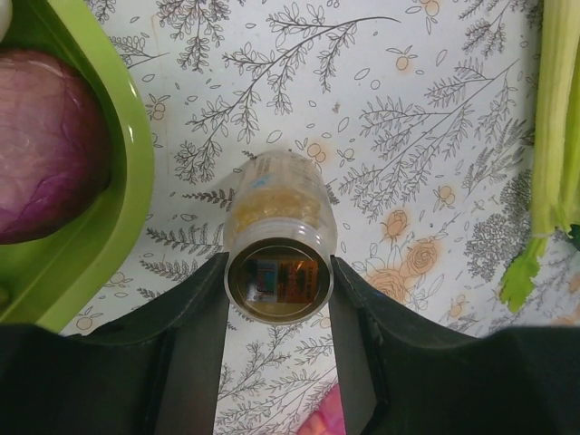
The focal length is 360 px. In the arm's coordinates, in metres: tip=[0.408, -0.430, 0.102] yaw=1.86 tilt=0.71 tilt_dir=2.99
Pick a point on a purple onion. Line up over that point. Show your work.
Purple onion: pixel (45, 172)
Where the gripper would land: (279, 263)
Error right in the picture ≈ -0.082 m
Error up in the picture ≈ 0.041 m
Picture right, in the arm's axes = (cos(yaw), sin(yaw)) = (cos(1.86), sin(1.86)) = (-0.285, 0.958)
Picture up, in the arm's axes = (-sin(yaw), cos(yaw)) = (-0.958, -0.285)
Move = error right * picture right + error up * picture up = -0.082 * (-0.285, 0.958) + 0.041 * (-0.958, -0.285) = (-0.016, -0.090) m
New position = tip + move = (0.408, -0.430) + (-0.016, -0.090) = (0.392, -0.520) m
Length of the move = sqrt((-0.016)^2 + (-0.090)^2) = 0.091 m
Lined up already (within 0.02 m)? 0.091 >= 0.02, so no
